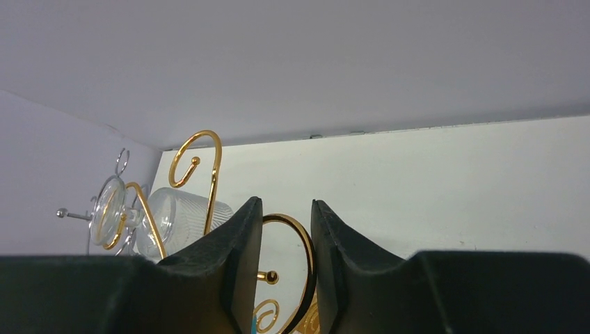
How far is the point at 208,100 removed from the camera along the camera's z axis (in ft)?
1.797

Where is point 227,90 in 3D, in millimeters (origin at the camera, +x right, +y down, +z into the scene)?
(-108, -125, 500)

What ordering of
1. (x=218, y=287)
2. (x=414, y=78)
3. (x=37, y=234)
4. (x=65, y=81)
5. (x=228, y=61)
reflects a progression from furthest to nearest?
(x=37, y=234)
(x=65, y=81)
(x=228, y=61)
(x=414, y=78)
(x=218, y=287)

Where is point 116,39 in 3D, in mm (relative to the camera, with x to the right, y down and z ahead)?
(-242, -175, 411)

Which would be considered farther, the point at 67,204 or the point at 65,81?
the point at 67,204

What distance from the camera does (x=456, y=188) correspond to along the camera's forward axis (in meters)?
0.414

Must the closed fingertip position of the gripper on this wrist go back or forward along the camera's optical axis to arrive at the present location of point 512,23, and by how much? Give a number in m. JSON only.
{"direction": "forward", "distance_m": 0.124}

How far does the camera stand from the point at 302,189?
572mm

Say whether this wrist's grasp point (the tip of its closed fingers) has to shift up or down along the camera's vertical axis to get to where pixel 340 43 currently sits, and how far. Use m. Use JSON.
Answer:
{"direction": "up", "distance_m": 0.159}

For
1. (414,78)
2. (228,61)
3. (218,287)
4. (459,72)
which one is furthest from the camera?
(228,61)

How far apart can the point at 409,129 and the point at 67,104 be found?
0.742m

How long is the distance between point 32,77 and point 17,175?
248 millimetres

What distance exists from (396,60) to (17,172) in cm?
82.4

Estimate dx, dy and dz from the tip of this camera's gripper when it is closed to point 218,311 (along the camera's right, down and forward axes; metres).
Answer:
(-0.012, 0.010, -0.091)

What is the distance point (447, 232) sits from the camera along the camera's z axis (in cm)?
40.2

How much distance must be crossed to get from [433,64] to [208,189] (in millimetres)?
568

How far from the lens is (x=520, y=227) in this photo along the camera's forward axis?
0.357 m

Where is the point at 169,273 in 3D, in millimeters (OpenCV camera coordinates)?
(-17, 15, 42)

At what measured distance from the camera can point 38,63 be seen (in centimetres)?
51.3

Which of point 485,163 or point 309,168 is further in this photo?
point 309,168

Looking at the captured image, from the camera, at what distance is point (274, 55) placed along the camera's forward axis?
38.7 centimetres

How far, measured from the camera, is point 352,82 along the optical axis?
41.4 centimetres

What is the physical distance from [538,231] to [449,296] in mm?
420

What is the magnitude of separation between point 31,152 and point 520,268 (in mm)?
919

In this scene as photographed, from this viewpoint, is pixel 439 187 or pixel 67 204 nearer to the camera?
pixel 439 187

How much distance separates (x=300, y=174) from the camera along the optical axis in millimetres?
586

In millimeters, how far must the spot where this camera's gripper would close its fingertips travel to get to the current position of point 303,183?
426
